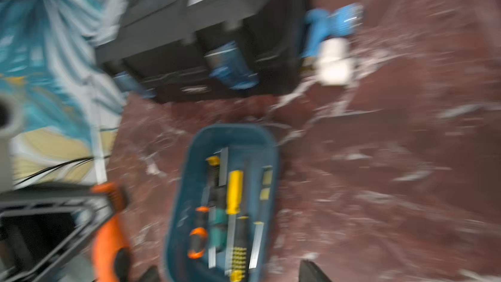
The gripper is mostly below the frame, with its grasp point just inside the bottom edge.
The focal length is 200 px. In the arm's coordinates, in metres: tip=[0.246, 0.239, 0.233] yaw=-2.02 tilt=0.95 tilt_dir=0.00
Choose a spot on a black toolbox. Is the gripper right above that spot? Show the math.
Black toolbox: at (175, 25)
Going straight down, the gripper lands at: (314, 251)
Error right in the image ~ -0.112 m
Error up in the image ~ 0.265 m
Image right, in the arm's axes = (cos(yaw), sin(yaw)) = (cos(-2.02), sin(-2.02)) = (-0.434, -0.901)
Image up, in the arm's axes = (-sin(yaw), cos(yaw)) = (0.901, -0.434)
Move = error right * image right + error up * image up = -0.112 * (-0.434, -0.901) + 0.265 * (0.901, -0.434) = (0.287, -0.014) m
Target = tip + move = (0.246, 0.239) + (0.287, -0.014) = (0.533, 0.225) m
Distance to move = sqrt(0.287**2 + (-0.014)**2) = 0.287 m
Lined up (within 0.02 m)? 0.287 >= 0.02, so no
